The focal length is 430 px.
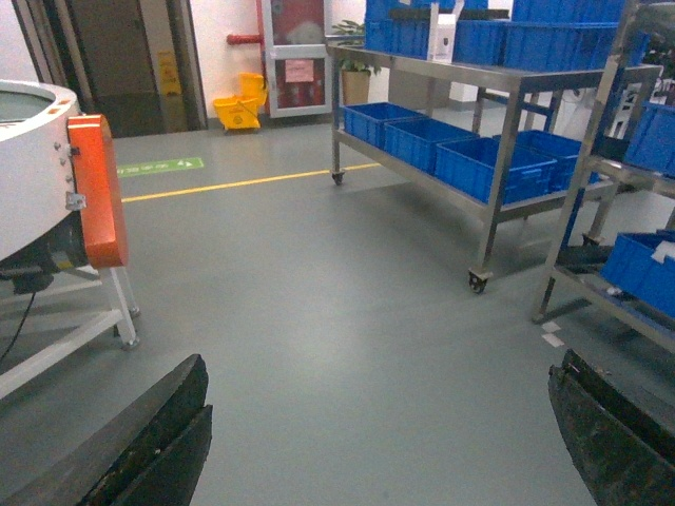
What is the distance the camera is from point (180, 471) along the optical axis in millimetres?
89

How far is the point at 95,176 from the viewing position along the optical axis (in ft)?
3.722

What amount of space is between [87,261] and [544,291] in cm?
152.9

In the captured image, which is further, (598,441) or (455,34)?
(455,34)

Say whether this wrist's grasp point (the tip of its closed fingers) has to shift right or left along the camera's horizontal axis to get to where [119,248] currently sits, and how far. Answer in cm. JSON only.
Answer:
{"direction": "left", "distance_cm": 64.0}

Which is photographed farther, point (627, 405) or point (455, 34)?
point (455, 34)

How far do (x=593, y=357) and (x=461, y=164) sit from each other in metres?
0.904

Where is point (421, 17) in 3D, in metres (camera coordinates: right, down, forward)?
(0.339, -1.136, 1.953)

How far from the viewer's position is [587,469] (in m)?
0.094

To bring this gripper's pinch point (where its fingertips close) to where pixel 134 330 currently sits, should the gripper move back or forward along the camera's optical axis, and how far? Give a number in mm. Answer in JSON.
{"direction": "forward", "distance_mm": 1413}

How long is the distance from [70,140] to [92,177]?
0.351ft

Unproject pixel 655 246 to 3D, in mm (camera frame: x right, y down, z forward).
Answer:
(1121, -66, 1549)

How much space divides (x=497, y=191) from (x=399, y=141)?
28.93 inches

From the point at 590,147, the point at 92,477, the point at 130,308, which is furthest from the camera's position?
the point at 130,308

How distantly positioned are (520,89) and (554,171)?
0.493m

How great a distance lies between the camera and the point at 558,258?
153.4cm

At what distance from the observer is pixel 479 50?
6.087 feet

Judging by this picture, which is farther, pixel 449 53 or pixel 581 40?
pixel 449 53

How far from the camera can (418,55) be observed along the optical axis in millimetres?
2068

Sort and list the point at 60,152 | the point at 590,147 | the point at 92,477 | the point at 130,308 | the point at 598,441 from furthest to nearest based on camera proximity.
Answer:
1. the point at 130,308
2. the point at 590,147
3. the point at 60,152
4. the point at 598,441
5. the point at 92,477

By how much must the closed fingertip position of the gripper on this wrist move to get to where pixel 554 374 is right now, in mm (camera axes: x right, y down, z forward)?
(43, 5, 7)

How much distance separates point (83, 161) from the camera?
3.700 ft

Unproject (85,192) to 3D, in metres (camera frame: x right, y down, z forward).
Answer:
(-0.696, -0.192, 1.134)

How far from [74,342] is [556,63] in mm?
1931

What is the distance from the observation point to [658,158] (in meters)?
1.208

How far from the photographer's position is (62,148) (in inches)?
42.68

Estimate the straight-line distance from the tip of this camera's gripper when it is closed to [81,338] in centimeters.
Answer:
151.4
